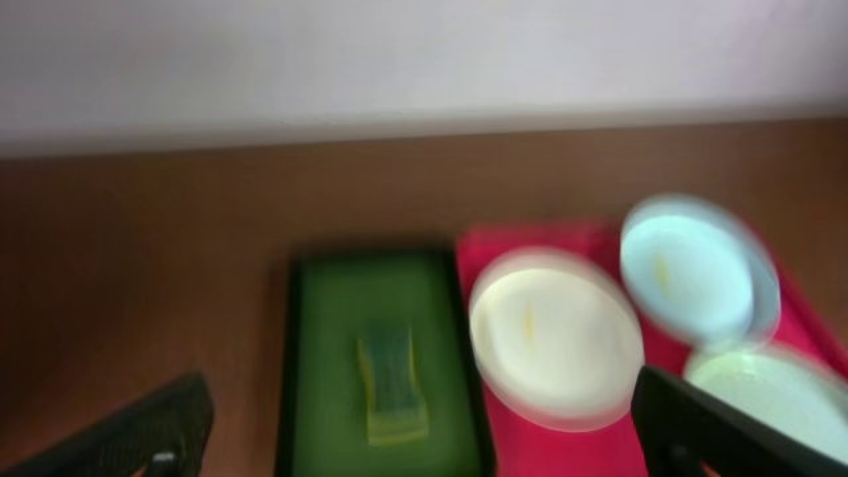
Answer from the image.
> fingertips—the green tray seen at (358, 290) distance?
A. 40.8 cm
B. 82.2 cm
C. 10.1 cm
D. 20.3 cm
A. 40.8 cm
